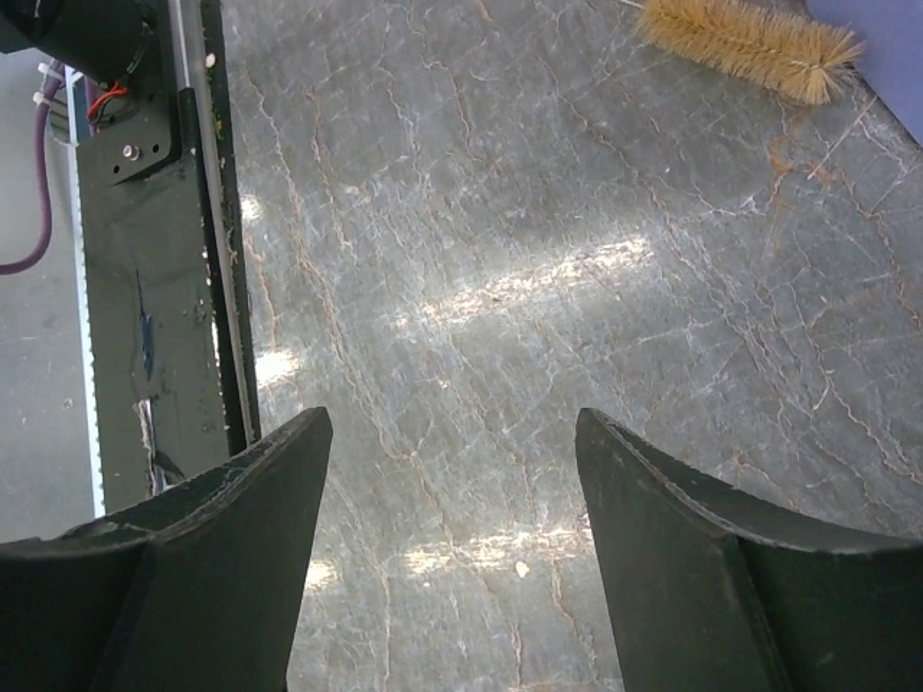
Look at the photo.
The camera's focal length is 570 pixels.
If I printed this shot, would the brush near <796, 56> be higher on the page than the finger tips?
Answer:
yes
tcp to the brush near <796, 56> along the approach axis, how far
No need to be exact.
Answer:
15 cm
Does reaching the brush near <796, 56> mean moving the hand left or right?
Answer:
right
